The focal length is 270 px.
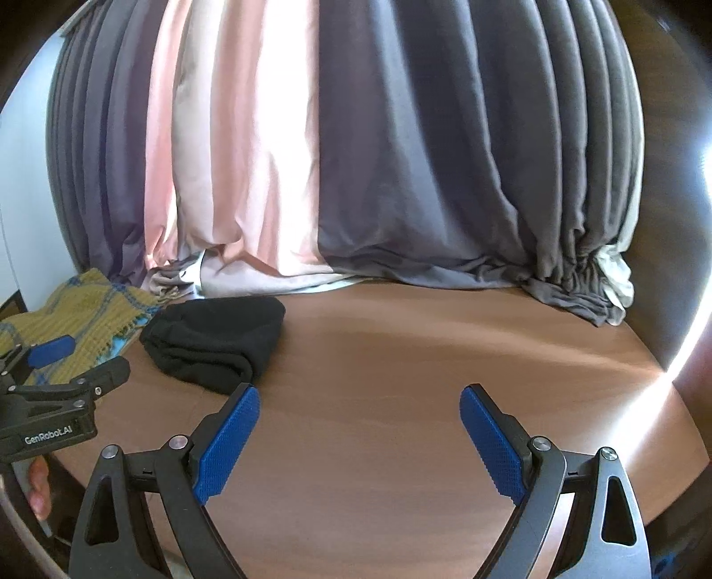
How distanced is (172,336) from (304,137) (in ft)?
1.508

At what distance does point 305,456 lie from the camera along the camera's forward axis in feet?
0.968

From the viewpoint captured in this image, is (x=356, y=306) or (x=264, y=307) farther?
(x=356, y=306)

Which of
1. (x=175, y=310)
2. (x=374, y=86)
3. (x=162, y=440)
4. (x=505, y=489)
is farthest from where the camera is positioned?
(x=175, y=310)

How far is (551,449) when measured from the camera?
0.204 feet

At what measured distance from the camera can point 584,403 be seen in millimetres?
312

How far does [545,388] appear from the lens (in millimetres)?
354

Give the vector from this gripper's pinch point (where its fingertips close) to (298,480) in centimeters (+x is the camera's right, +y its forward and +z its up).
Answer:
(-7.2, 13.6, -16.5)

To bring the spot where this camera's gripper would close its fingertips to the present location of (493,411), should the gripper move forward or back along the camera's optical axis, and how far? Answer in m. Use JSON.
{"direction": "back", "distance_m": 0.044}

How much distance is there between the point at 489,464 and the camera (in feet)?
0.251

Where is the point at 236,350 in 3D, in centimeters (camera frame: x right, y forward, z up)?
(-18.3, 37.4, -6.6)

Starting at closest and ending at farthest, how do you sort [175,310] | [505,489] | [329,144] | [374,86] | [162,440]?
[505,489]
[162,440]
[374,86]
[175,310]
[329,144]

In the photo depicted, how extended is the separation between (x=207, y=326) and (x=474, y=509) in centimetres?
48.3

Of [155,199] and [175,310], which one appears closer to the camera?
[175,310]

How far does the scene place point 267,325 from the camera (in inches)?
17.49

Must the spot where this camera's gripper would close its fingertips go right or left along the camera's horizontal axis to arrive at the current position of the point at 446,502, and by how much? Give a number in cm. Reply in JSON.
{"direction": "right", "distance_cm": 9.3}

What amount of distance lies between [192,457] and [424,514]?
26.9cm

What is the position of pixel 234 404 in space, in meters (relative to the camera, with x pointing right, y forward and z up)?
(-0.048, 0.092, -0.037)

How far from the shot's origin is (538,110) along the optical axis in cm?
33.4

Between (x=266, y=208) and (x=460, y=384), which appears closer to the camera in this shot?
(x=460, y=384)

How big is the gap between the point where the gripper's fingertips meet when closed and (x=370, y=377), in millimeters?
288

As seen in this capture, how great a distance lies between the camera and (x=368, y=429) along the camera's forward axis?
1.083 ft

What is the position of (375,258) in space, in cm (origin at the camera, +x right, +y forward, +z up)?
(3.8, 65.2, 11.1)

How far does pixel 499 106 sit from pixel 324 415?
64.2 cm

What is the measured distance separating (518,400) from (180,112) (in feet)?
2.578

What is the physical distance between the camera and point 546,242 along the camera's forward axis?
0.484 m

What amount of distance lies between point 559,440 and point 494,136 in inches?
21.62
